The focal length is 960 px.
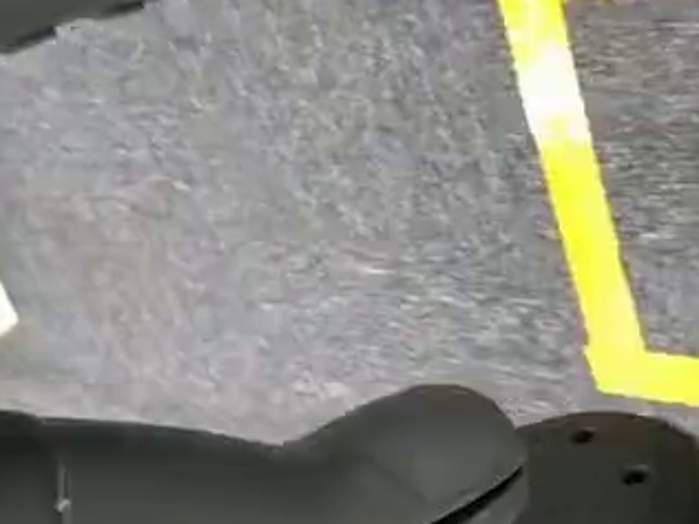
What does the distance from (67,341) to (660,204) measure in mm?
1275

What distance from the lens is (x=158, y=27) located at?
1.195 m

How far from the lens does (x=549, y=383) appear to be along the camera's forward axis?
3.554 feet

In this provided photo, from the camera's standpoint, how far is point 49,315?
1.827m

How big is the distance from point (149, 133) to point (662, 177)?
0.743m

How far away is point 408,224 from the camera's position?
109.4 cm

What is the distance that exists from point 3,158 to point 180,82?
518 mm

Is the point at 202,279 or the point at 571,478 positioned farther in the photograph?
the point at 202,279

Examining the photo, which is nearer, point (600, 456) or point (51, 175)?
point (600, 456)

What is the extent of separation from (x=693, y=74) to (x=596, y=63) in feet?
0.301

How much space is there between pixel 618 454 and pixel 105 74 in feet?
3.665

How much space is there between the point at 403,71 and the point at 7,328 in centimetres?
125.2

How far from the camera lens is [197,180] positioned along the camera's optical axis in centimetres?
131.2

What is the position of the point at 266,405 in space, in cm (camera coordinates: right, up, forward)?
(-11.7, -21.6, 152.5)

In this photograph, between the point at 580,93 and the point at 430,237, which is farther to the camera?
the point at 430,237

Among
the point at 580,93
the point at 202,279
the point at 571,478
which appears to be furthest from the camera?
the point at 202,279

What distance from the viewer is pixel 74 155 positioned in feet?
4.870

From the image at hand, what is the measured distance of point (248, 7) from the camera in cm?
107.1

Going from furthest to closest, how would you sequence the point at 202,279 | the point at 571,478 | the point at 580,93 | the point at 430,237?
the point at 202,279 → the point at 430,237 → the point at 580,93 → the point at 571,478

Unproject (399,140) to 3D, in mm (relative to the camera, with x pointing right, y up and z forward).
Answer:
(56, 131, 1029)

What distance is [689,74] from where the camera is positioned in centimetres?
75.9

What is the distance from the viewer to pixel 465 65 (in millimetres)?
912

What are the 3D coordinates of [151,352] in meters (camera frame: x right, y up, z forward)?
(-0.310, -0.143, 1.661)
